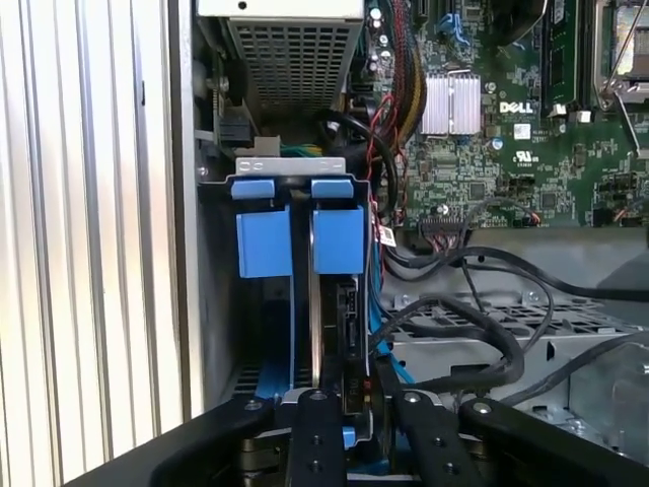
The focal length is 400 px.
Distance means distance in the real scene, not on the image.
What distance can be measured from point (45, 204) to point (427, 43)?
309 millimetres

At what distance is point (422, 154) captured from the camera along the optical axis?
305mm

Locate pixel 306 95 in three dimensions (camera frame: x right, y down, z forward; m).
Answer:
(-0.010, -0.093, 0.243)

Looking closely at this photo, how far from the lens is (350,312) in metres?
0.172

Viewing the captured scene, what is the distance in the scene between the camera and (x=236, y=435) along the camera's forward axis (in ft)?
0.308

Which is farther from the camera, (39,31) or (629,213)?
(629,213)

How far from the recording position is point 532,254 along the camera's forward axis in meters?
0.331

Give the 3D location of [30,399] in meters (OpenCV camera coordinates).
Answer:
(-0.220, 0.113, 0.298)

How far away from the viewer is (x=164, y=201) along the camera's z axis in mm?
301

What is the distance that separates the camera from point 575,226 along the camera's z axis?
1.053 feet

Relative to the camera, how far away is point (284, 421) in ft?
0.341

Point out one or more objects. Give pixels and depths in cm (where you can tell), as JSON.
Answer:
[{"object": "disk", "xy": [343, 314], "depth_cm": 17.2}, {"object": "black wire", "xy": [506, 350]}, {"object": "small dark plug", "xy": [357, 386], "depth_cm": 16.4}]

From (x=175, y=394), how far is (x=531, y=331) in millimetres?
257

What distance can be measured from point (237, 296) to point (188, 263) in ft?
0.321

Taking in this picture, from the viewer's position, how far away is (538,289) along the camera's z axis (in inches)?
12.89

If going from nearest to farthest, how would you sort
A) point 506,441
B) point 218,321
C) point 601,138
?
1. point 506,441
2. point 218,321
3. point 601,138

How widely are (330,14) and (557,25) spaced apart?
9.21 inches

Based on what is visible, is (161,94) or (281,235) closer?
(281,235)
